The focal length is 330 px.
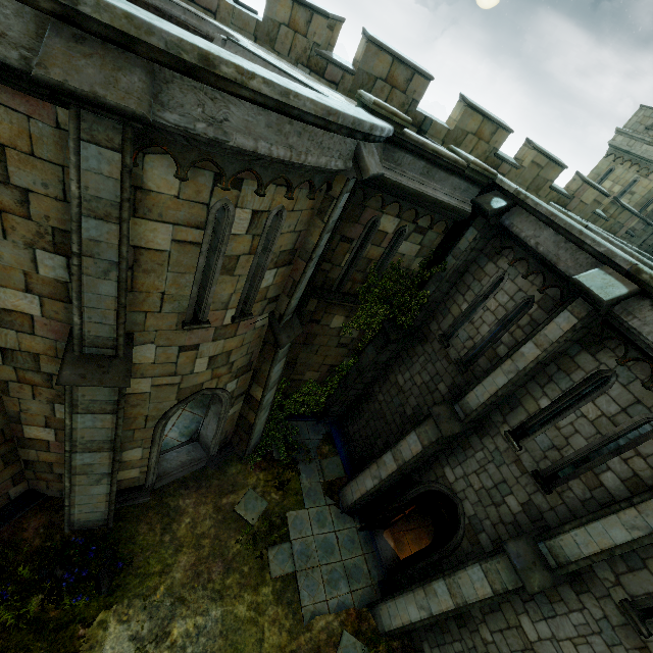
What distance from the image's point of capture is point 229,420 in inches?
395

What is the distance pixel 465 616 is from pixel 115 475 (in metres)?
8.91

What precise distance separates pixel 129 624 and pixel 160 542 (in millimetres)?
1695

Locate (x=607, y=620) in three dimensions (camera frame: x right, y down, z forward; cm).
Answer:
(501, 525, 582)

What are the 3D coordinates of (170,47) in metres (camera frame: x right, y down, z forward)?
(-1.48, -2.66, 3.12)

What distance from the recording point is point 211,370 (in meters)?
7.58

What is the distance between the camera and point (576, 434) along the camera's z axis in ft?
21.6

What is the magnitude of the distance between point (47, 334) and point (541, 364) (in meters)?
9.48

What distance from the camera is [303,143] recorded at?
462 centimetres

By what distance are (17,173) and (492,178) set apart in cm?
916

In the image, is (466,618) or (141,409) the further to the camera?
(466,618)

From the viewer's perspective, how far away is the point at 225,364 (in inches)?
307

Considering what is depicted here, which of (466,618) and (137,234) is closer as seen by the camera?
(137,234)

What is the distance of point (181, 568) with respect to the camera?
8.52m

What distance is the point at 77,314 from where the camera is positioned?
193 inches

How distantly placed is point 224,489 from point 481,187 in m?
11.6

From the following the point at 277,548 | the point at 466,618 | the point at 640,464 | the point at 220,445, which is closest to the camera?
the point at 640,464

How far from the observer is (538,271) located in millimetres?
7570

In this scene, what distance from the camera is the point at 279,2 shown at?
30.2ft

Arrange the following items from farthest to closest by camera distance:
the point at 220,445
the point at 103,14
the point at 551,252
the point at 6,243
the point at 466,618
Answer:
the point at 220,445
the point at 466,618
the point at 551,252
the point at 6,243
the point at 103,14

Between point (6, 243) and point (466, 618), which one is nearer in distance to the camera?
point (6, 243)

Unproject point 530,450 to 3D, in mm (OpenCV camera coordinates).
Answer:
(4561, 2778, 7316)

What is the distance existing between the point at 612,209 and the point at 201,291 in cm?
1998
